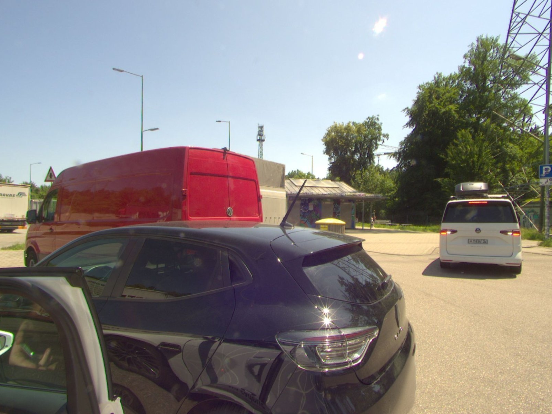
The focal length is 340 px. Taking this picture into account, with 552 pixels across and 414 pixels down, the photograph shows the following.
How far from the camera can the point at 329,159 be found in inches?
2678

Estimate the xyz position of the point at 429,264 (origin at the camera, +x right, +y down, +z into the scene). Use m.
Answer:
(4.82, 1.69, 10.25)

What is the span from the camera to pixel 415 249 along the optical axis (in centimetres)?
1472

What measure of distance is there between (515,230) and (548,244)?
9.64m

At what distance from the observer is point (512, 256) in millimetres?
7847

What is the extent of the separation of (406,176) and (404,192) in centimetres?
636

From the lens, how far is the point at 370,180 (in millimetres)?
47229

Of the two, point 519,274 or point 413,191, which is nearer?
point 519,274

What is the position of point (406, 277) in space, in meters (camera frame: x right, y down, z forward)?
(3.24, 1.65, 8.06)

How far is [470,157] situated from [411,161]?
61.8ft

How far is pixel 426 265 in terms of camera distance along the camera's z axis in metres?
10.1

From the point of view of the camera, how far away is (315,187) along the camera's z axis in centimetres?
3031

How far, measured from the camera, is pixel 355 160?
6344 cm

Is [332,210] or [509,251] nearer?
[509,251]

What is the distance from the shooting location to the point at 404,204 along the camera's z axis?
56.3m

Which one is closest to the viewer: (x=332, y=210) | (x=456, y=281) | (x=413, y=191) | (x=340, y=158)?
(x=456, y=281)

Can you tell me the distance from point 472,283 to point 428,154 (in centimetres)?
4525

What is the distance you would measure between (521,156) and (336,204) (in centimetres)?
4157

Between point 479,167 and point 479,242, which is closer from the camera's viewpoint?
point 479,242

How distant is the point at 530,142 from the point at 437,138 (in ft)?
49.9

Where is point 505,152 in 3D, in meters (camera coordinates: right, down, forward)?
(33.16, -7.46, 47.14)

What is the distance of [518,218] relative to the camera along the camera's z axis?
787 cm

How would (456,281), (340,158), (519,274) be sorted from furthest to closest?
(340,158) > (519,274) > (456,281)
